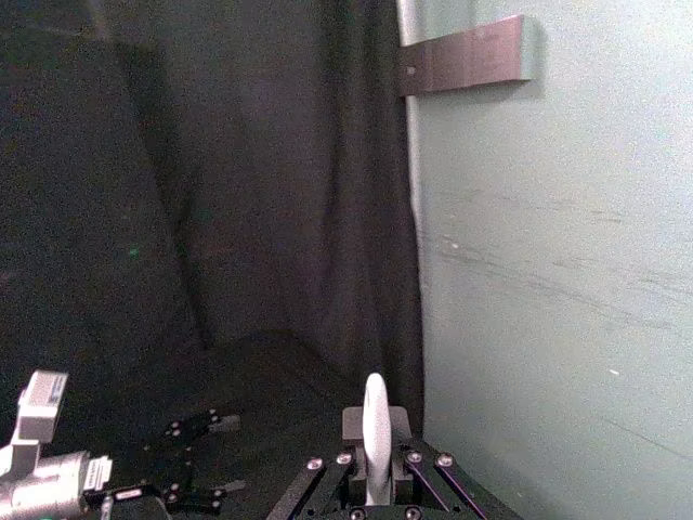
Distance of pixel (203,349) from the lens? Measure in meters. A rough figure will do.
Approx. 0.91 m.
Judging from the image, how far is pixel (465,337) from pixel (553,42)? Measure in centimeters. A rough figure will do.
Approx. 56 cm.
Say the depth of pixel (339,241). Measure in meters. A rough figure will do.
Approx. 0.93 m.
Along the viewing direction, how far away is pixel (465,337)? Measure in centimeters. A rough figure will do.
Approx. 90 cm.
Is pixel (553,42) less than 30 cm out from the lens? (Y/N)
N.
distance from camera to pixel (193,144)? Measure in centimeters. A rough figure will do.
Approx. 78 cm.
